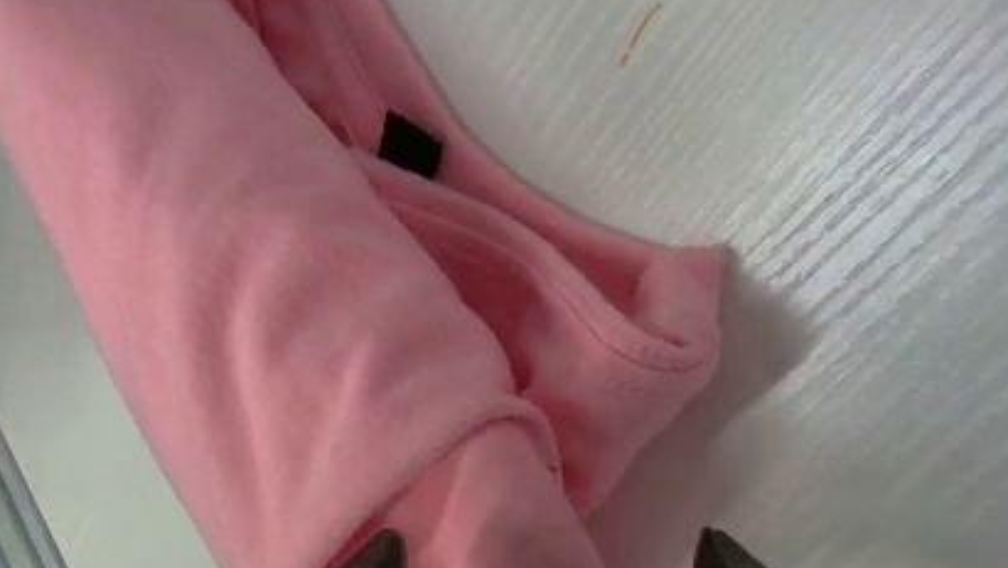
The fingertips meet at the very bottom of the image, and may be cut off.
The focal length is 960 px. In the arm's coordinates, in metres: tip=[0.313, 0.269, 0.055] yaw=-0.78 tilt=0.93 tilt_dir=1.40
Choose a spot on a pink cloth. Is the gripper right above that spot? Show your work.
Pink cloth: at (350, 345)
Spot straight below the gripper: (577, 546)
Error right in the picture ≈ -0.037 m
Error up in the picture ≈ 0.032 m
Picture right, in the arm's axes = (cos(yaw), sin(yaw)) = (cos(-0.78), sin(-0.78)) = (0.711, -0.703)
Picture up, in the arm's axes = (-sin(yaw), cos(yaw)) = (0.703, 0.711)
Move = error right × picture right + error up × picture up = -0.037 × (0.711, -0.703) + 0.032 × (0.703, 0.711) = (-0.004, 0.049) m
Target = tip + move = (0.313, 0.269) + (-0.004, 0.049) = (0.309, 0.318) m
Length of the move = √((-0.004)² + 0.049²) = 0.049 m
Lined up (within 0.02 m)? 0.049 ≥ 0.02, so no
